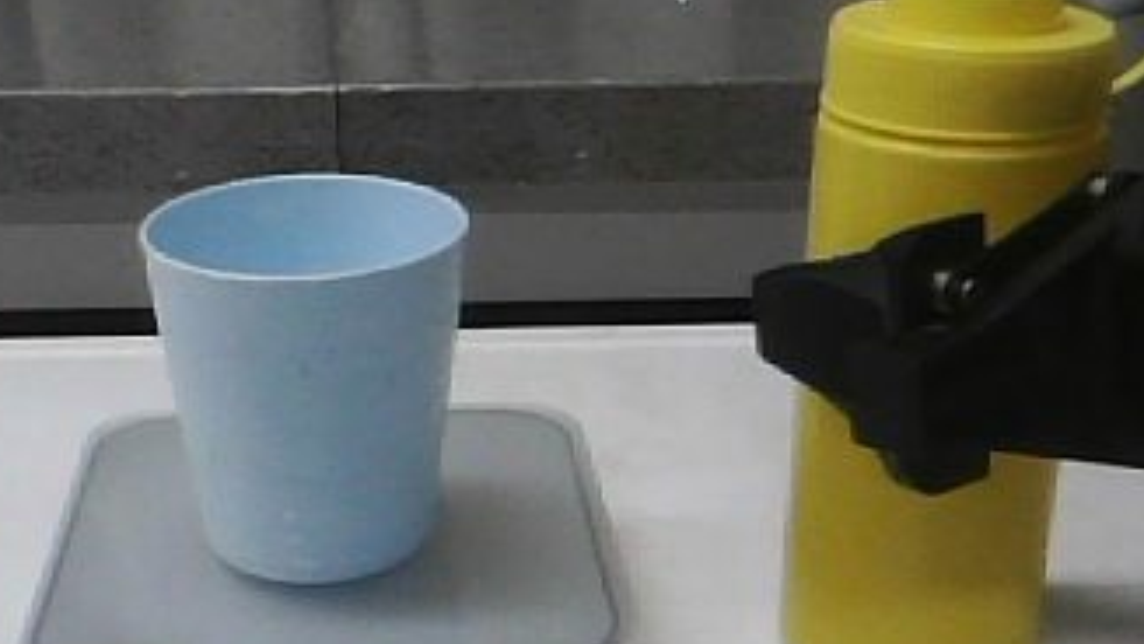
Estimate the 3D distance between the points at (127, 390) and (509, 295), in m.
0.16
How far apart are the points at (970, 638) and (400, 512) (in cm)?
14.1
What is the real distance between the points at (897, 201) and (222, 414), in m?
0.16
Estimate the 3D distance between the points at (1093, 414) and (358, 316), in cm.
15.1
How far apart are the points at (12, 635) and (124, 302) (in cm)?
23.7
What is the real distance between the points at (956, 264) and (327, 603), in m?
0.16
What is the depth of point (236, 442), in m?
0.39
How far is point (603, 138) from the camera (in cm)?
63.3
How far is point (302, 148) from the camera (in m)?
0.63
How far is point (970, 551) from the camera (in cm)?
40.5
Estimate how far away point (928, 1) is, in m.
0.38
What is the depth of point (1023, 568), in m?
0.41
